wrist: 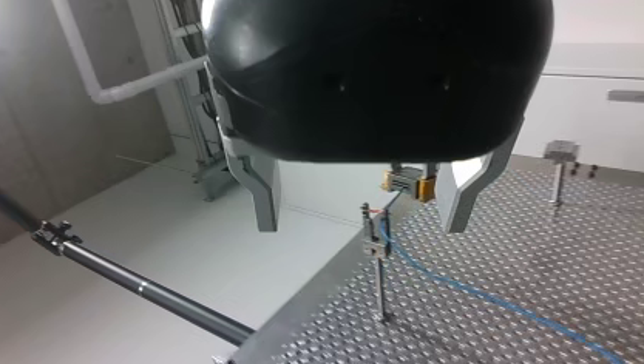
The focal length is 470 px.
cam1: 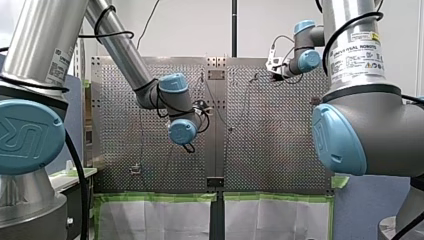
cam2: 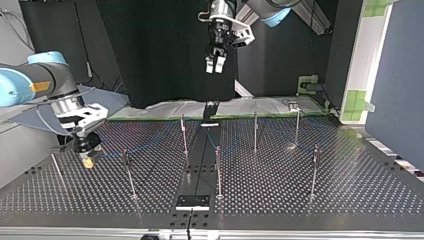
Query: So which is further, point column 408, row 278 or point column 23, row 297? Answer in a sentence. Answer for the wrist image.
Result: Point column 23, row 297 is further away.
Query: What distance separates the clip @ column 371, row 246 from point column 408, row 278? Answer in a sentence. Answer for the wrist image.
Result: I get 0.15 m.
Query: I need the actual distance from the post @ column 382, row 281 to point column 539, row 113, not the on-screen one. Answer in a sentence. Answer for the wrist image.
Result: They're about 0.93 m apart.
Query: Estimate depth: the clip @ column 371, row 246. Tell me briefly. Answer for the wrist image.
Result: Estimated at 0.54 m.
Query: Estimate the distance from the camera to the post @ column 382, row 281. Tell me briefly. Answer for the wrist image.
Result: Approximately 0.57 m.
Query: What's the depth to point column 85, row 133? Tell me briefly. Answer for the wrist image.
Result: About 2.53 m from the camera.
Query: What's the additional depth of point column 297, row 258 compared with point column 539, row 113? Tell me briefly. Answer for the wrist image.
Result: 0.59 m farther.
